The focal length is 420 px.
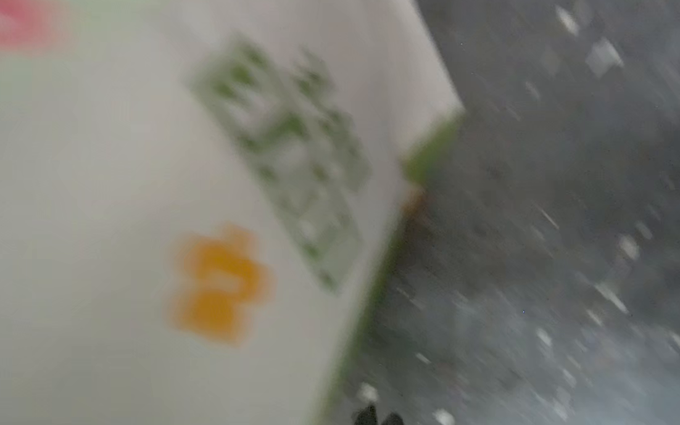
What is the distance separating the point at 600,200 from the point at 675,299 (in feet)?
0.14

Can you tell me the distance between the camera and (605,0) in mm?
160

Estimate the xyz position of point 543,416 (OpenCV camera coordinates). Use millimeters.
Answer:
(85, 79, 166)

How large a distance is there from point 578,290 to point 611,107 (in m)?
0.07

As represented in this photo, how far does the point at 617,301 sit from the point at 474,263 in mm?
63

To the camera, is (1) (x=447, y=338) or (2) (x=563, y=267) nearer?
(2) (x=563, y=267)

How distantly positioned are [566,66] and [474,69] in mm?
48

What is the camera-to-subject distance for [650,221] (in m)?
0.14

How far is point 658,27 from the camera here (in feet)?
0.48

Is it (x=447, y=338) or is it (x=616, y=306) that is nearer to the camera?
(x=616, y=306)

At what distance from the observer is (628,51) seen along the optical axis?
15.2 centimetres

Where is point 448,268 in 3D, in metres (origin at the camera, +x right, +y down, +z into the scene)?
(0.056, 0.027, 0.208)

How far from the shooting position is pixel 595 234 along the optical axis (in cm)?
15.6

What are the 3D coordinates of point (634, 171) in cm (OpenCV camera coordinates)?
(11.4, -1.5, 14.8)

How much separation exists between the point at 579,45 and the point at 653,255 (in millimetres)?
88

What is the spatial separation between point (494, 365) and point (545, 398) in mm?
24

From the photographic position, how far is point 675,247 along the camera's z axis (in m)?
0.14

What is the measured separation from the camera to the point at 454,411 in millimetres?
198

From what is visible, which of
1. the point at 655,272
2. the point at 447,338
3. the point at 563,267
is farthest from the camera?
the point at 447,338

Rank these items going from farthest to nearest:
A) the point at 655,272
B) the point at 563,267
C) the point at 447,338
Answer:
1. the point at 447,338
2. the point at 563,267
3. the point at 655,272

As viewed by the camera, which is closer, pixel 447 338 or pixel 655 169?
pixel 655 169

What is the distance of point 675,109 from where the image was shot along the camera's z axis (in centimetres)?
13.9

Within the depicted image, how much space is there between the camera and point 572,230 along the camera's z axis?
0.536 ft
